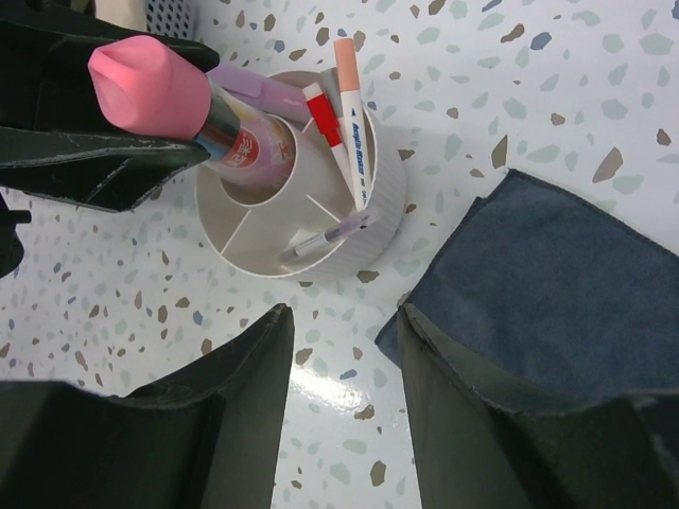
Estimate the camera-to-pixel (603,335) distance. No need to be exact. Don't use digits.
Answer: twenty-seven centimetres
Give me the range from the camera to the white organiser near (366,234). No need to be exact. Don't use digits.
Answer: twenty-nine centimetres
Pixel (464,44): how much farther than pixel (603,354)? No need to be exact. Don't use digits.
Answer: seven centimetres
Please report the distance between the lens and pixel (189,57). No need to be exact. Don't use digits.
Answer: twenty centimetres
